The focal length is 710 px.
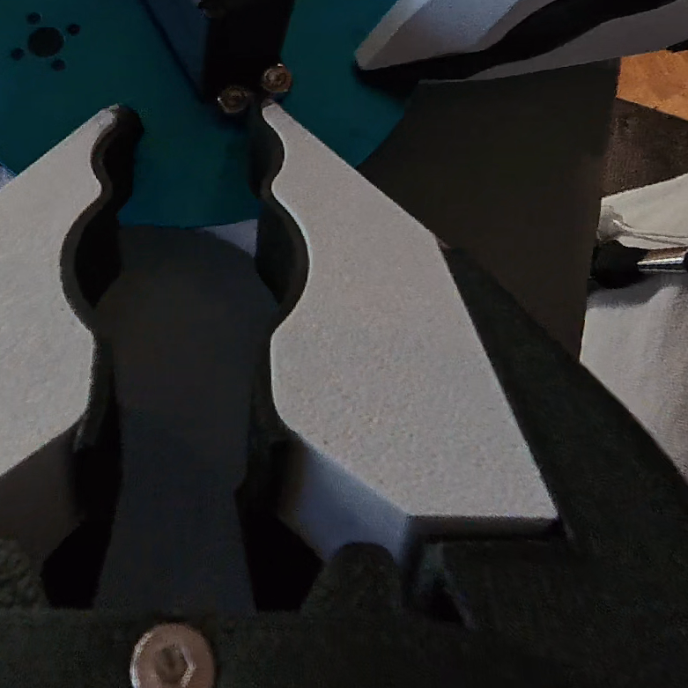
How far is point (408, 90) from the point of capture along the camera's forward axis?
160mm

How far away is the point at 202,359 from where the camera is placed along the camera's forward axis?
15.3 cm

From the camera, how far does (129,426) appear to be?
0.483ft

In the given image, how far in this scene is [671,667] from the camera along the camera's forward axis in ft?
0.221

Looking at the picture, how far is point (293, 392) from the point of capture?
7.9 cm

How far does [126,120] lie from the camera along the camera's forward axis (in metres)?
0.116

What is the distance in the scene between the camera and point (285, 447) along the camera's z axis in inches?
2.97

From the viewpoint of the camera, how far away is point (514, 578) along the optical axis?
7.0 centimetres

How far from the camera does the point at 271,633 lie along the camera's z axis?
59mm
